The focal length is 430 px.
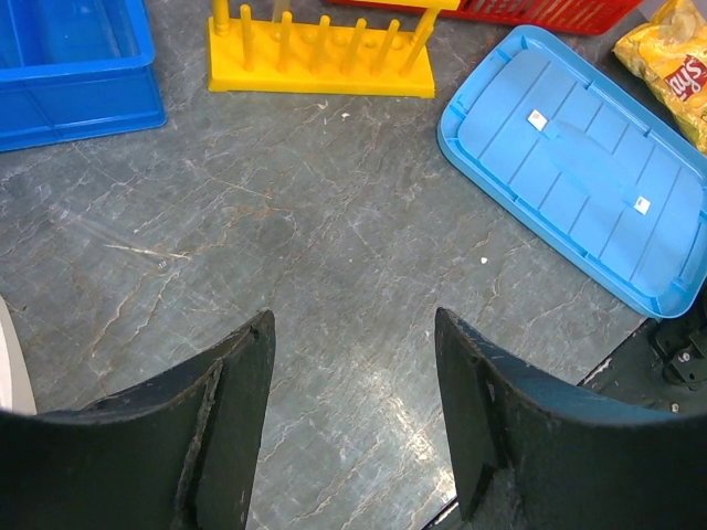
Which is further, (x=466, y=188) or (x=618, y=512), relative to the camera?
(x=466, y=188)

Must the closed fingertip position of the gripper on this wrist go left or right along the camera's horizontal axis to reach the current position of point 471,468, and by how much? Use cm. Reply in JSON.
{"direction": "right", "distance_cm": 2.8}

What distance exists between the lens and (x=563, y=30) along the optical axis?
1.797ft

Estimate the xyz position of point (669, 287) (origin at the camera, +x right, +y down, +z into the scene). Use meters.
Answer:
(0.339, 0.023, 0.468)

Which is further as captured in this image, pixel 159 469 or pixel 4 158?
pixel 4 158

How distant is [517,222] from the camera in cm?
45.5

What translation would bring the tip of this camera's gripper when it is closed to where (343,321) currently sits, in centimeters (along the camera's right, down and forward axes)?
(-1.3, 2.9, 23.1)

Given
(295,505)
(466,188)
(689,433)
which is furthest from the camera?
(466,188)

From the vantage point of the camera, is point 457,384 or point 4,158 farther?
point 4,158

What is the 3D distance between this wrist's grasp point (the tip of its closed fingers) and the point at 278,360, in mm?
226

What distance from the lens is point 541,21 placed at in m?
0.53

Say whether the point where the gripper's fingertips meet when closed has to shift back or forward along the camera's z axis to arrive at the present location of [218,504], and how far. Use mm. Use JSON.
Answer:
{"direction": "back", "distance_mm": 61}

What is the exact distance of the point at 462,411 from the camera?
0.11 metres

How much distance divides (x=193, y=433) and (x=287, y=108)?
1.316ft

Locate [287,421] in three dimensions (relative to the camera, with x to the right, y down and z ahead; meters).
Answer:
(-0.058, 0.124, 0.346)

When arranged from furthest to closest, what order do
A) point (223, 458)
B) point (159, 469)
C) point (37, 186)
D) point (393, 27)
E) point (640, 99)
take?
point (640, 99) → point (393, 27) → point (37, 186) → point (223, 458) → point (159, 469)

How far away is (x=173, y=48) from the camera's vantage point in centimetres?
41.8

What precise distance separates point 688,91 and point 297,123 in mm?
522

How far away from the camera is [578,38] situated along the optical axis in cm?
56.5

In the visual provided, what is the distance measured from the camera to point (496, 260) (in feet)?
1.43

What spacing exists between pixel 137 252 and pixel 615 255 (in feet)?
1.55

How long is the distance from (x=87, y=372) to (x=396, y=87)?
0.39 metres

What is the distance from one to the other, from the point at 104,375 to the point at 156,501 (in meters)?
0.31

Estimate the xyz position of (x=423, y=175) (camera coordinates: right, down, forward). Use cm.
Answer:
(6.5, -9.4, 44.4)

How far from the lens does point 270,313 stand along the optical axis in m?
0.15

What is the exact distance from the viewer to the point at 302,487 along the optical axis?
1.098 feet

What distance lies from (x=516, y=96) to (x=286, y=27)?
271 mm
